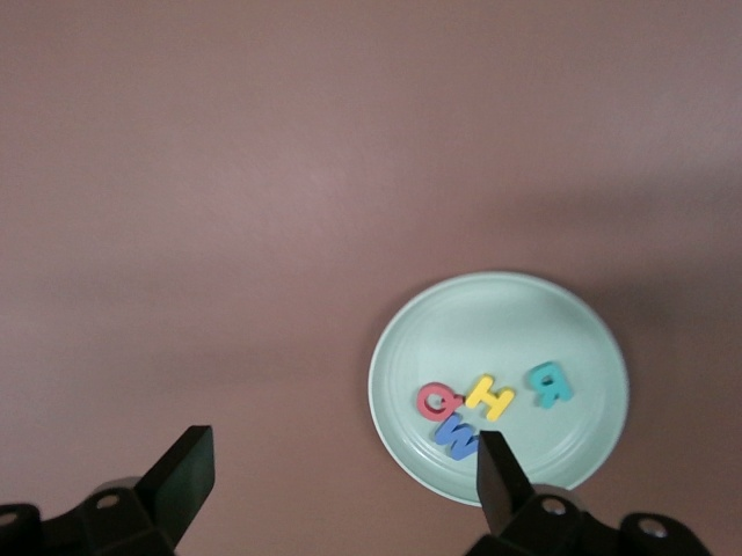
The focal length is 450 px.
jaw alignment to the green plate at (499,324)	11.1 cm right, 1.1 cm up.
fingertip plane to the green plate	20.1 cm.
